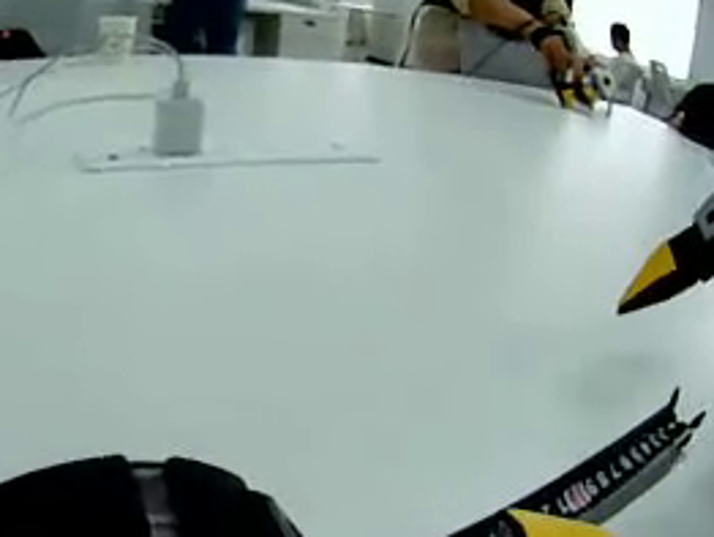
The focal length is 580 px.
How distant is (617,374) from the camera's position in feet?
1.088

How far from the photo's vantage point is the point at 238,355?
277 millimetres

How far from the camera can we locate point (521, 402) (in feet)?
0.952

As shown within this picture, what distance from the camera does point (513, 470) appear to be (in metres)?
0.245

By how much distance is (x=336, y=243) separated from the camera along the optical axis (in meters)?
0.412

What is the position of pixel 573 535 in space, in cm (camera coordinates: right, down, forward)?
(4.7, 5.1, 10.2)

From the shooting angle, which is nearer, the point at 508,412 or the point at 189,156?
the point at 508,412

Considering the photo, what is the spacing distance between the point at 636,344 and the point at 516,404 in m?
0.142

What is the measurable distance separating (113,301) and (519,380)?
0.748 ft

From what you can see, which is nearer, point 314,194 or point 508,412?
point 508,412

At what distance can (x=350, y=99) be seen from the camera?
0.908 metres

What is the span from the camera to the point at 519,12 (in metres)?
1.391

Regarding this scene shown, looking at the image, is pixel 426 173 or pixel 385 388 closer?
pixel 385 388

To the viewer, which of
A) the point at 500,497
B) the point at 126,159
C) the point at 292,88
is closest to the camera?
the point at 500,497

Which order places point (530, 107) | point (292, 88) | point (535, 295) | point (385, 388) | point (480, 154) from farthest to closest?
point (530, 107), point (292, 88), point (480, 154), point (535, 295), point (385, 388)

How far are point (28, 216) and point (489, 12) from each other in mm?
1389

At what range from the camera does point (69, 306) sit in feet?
0.915

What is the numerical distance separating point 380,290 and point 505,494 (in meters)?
0.164

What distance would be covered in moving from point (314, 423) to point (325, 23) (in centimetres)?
367.5

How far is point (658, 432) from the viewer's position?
0.263m

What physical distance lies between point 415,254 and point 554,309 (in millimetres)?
110

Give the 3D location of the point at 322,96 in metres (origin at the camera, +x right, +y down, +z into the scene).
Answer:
(-0.045, -0.267, 0.881)

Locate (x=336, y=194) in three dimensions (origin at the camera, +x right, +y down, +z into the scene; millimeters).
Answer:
(-17, -64, 504)
